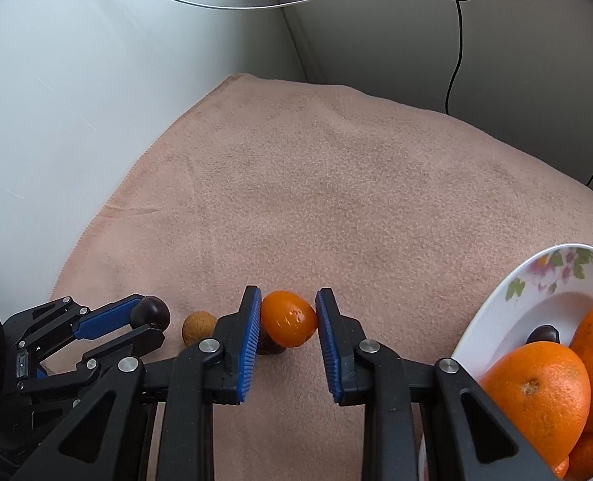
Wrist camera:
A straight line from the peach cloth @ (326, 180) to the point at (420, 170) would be 70 millimeters long.
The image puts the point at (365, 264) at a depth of 158 millimeters.
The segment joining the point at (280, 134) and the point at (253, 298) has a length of 167 millimeters.
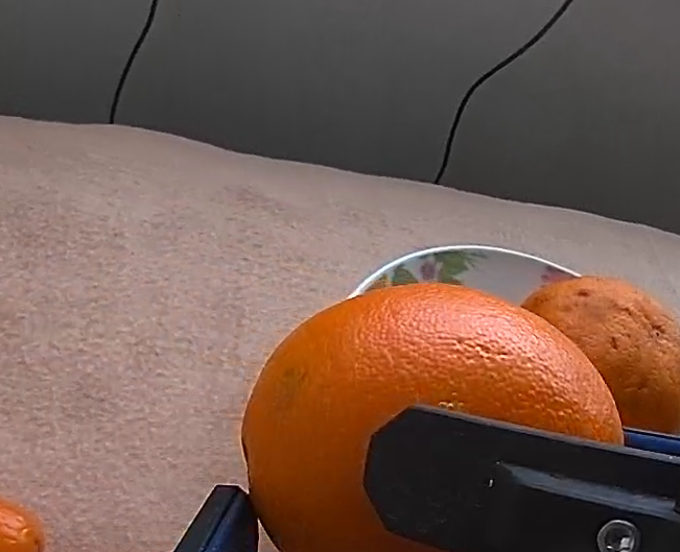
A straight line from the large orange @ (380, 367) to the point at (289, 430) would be 18 millimeters long.
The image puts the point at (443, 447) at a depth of 82 millimeters.
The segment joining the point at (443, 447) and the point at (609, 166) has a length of 503 millimeters.
